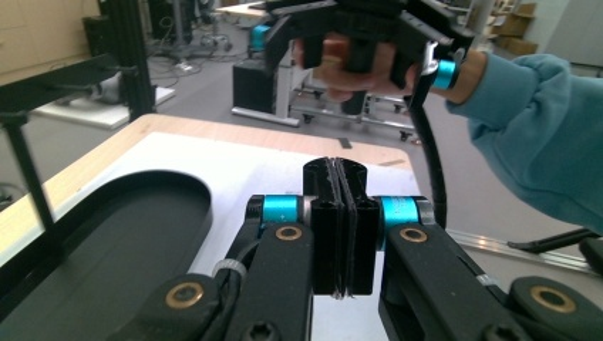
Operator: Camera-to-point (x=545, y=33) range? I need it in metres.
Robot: 3.60 meters
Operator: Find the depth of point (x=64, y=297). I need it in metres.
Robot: 0.30 meters
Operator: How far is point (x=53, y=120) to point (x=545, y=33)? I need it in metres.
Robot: 4.90 meters
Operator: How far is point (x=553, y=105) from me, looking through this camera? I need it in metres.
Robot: 0.27 meters
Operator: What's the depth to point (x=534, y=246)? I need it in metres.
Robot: 1.35 meters
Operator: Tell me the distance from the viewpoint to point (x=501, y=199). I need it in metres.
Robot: 1.67 meters
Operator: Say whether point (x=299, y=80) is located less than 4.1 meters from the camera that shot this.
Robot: yes
